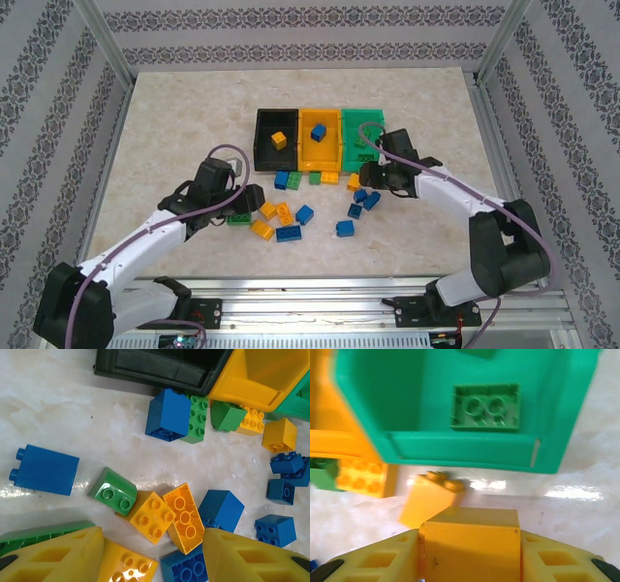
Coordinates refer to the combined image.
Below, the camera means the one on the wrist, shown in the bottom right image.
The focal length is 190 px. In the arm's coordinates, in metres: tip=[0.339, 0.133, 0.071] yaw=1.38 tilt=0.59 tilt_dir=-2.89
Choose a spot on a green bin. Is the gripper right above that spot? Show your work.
Green bin: at (455, 451)
Where the gripper would land: (466, 539)
Error right in the picture: about -0.012 m
Error up in the picture: about 0.048 m
Picture right, in the arm's axes = (cos(yaw), sin(yaw)) = (cos(1.38), sin(1.38)) = (0.190, 0.982)
Picture up, in the arm's axes = (-sin(yaw), cos(yaw)) = (-0.982, 0.190)
Move = error right * picture right + error up * picture up = -0.012 * (0.190, 0.982) + 0.048 * (-0.982, 0.190) = (-0.049, -0.003) m
Goal = tip + move = (0.339, 0.133) + (-0.049, -0.003) = (0.290, 0.130) m
Distance to move = sqrt((-0.049)^2 + (-0.003)^2) = 0.049 m
Lined up (within 0.02 m)? 0.049 >= 0.02, so no
